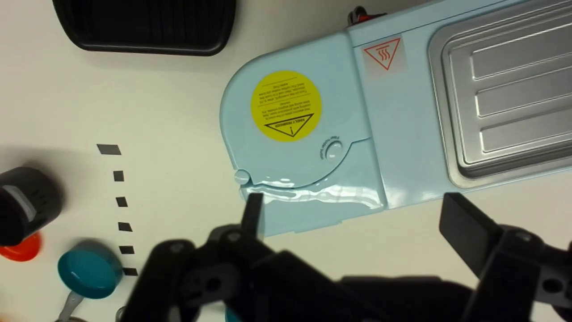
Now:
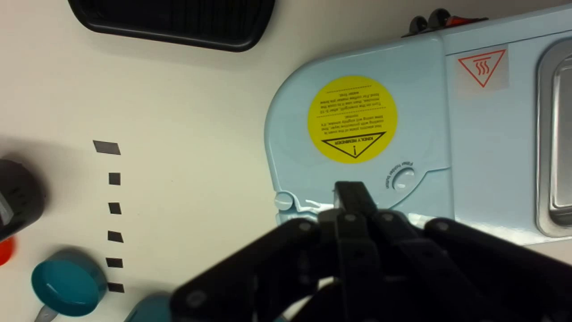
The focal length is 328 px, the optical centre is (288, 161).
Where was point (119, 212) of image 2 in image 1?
[125, 205]
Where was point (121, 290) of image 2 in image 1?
[135, 273]
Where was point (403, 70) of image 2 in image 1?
[319, 62]
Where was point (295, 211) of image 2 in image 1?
[252, 184]
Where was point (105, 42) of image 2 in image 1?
[97, 58]
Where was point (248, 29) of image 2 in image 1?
[216, 35]
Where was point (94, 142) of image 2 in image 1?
[98, 145]
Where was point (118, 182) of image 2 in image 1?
[122, 179]
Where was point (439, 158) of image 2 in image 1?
[360, 131]
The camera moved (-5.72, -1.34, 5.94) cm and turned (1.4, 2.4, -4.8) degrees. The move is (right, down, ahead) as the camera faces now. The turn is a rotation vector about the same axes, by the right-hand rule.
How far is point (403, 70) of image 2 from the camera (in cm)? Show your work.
In image 1: (319, 62)
Lens distortion: small
With the camera's turn undone = (319, 62) rotated by (-1.4, -2.4, 4.8) degrees = (313, 73)
Parallax in x = 313 - 403 = -90 px
Pixels from centre = 313 - 288 = 25 px
Depth = (focal length * move right - pixels from centre * move ahead) / parallax = (328 * (-5.72) - 25 * 5.94) / (-90) = (-1876.16 - 148.5) / (-90) = -2024.66 / (-90) = 22.5 cm
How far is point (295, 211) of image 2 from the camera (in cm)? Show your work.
In image 1: (252, 184)
Lens distortion: small
With the camera's turn undone = (252, 184) rotated by (-1.4, -2.4, 4.8) degrees = (236, 189)
Parallax in x = 236 - 295 = -59 px
Pixels from centre = 236 - 288 = -52 px
Depth = (focal length * move right - pixels from centre * move ahead) / parallax = (328 * (-5.72) - (-52) * 5.94) / (-59) = (-1876.16 - (-308.88)) / (-59) = -1567.28 / (-59) = 26.6 cm
